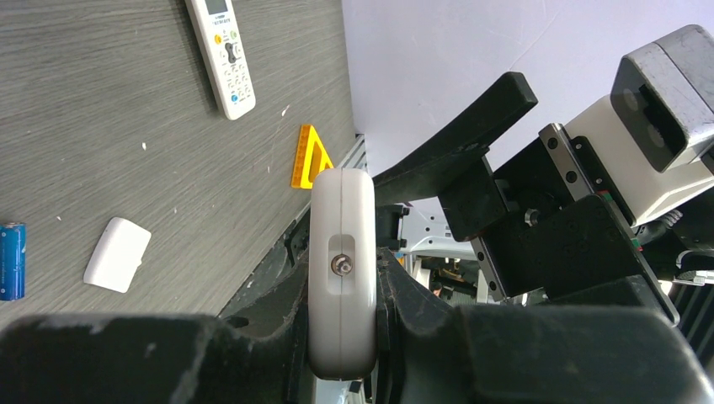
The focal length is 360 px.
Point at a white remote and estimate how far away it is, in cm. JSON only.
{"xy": [229, 66], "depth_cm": 34.0}
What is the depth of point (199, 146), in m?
0.339
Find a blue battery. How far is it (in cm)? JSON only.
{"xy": [13, 239], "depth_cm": 19.6}
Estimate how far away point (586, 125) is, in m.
0.176
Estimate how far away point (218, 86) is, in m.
0.332
